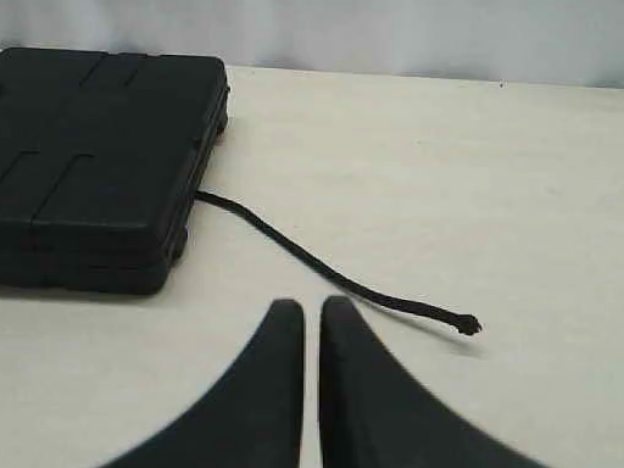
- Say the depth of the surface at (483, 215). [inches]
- around 18.9 inches
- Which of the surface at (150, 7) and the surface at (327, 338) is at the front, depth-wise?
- the surface at (327, 338)
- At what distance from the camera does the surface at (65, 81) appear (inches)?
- around 19.7 inches
